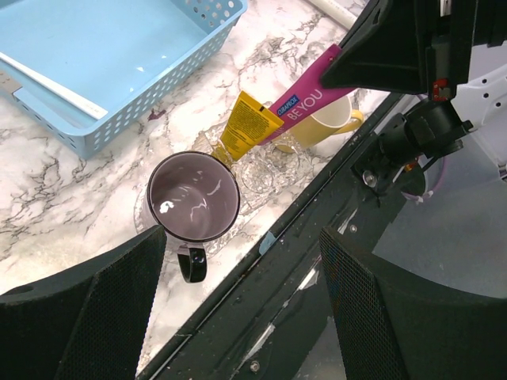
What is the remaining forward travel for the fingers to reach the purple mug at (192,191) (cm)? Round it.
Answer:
I'd say 16cm.
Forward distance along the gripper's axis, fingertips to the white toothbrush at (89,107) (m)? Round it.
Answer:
About 0.22m along the axis.
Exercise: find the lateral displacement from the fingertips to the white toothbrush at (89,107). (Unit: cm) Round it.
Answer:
About 19cm left, I think.
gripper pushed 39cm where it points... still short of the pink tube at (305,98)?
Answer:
no
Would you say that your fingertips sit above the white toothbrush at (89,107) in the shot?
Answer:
No.
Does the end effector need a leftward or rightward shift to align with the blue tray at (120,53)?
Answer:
My answer: left.
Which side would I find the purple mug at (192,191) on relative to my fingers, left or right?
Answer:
Should be left.
